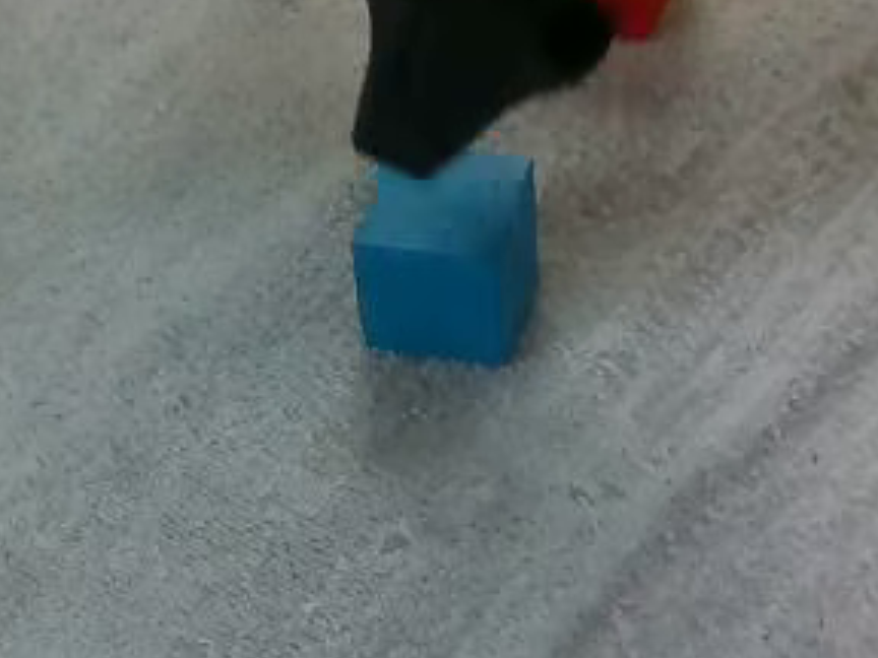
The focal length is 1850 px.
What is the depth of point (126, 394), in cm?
50.9
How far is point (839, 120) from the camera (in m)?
0.534
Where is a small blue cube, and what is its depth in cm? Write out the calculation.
Location: (443, 251)
Edges: (355, 258), (535, 258)
Span in pixels = 535 − 355 = 180 px
Actual span ≈ 4.9 cm
Depth = focal length × actual span / span in pixels = 1850 × 4.9 / 180 = 50.4 cm
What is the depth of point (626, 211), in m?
0.523
